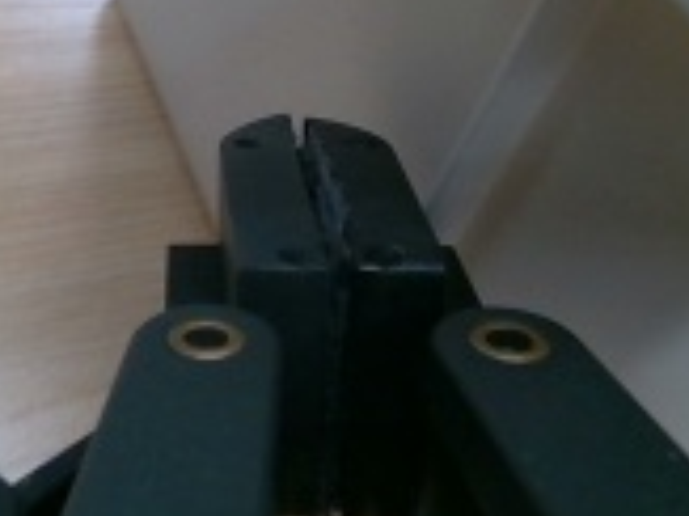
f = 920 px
How far is the surface at 450,463 from me, looking through this camera (mm)? Digits only.
80
How far is the surface at 581,251 from me, looking through this camera (mm)? Digits only.
88
How far is the surface at 302,416 from me, looking through this camera (mm)? Digits only.
83
How far is the surface at 424,378 from me, looking through this camera (mm)? Digits only.
77
